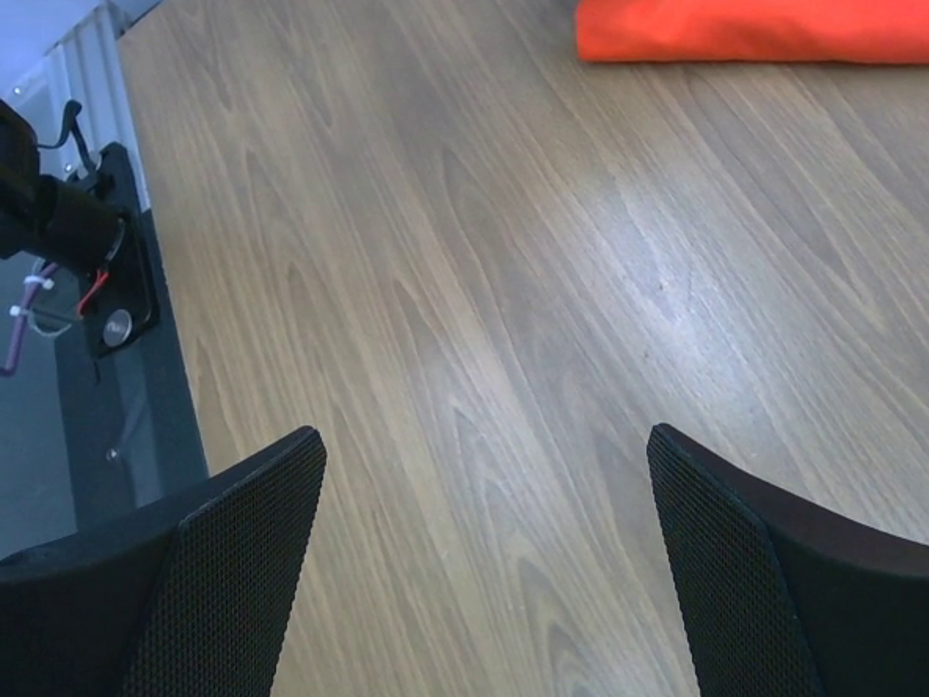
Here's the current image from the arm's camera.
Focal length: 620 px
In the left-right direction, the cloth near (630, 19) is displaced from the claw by 0.077 meters right.
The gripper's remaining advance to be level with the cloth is 0.290 meters.
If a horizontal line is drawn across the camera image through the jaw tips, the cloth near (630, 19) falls above it.
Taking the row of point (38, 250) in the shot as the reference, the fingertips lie below it.
